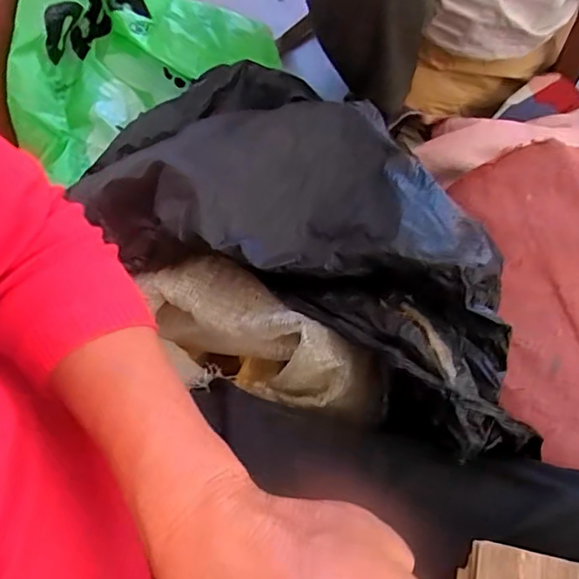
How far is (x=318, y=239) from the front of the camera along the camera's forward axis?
0.442 m

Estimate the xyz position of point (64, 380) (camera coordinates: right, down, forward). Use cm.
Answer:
(-10.3, 4.2, 24.5)

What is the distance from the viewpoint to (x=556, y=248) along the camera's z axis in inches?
21.80

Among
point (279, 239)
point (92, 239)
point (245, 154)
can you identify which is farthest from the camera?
point (245, 154)

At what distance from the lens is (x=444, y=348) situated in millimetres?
384

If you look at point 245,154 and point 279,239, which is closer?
point 279,239

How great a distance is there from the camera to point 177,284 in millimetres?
469

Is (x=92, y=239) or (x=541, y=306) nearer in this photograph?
(x=92, y=239)

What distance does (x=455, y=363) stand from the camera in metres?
0.386

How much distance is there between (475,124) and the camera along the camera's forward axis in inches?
26.06

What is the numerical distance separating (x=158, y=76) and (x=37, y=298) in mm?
793

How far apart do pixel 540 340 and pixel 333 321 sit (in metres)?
0.238

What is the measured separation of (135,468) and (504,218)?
48.4 cm

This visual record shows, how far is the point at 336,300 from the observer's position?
1.412 ft

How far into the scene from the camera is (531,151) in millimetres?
585

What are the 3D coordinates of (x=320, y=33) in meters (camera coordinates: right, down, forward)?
(0.039, -0.316, 0.661)

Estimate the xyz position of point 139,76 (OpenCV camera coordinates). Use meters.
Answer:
(-0.268, -0.382, 0.961)

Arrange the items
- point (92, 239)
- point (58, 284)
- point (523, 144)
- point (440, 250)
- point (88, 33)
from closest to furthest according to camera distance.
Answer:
point (58, 284) < point (92, 239) < point (440, 250) < point (523, 144) < point (88, 33)

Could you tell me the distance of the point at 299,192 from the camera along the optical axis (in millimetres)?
471

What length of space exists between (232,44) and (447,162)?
0.453m

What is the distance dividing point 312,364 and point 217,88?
47.7 cm

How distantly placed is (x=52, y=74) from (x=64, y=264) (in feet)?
2.307
